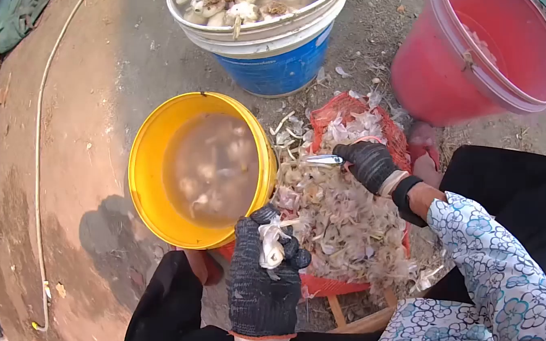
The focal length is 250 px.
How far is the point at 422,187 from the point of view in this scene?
337 millimetres

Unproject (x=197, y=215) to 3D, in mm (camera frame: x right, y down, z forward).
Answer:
(-163, 90, 508)

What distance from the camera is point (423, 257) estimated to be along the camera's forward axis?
562mm

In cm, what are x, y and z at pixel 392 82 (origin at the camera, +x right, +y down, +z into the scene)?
(30.0, -24.4, 57.6)

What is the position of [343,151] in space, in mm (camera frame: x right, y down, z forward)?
(125, -36, 434)

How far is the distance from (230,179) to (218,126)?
0.111 meters

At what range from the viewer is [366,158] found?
1.333 ft

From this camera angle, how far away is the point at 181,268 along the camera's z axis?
0.431 meters

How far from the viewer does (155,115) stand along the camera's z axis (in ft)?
1.338

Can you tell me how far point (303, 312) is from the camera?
0.594 metres

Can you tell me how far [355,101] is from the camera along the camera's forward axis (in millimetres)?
596

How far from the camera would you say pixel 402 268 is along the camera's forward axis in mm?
500

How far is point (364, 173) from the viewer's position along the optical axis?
0.410 metres

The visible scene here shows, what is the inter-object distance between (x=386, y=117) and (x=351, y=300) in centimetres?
50.0

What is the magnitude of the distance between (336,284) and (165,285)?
1.243ft

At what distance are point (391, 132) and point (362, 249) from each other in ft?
1.003
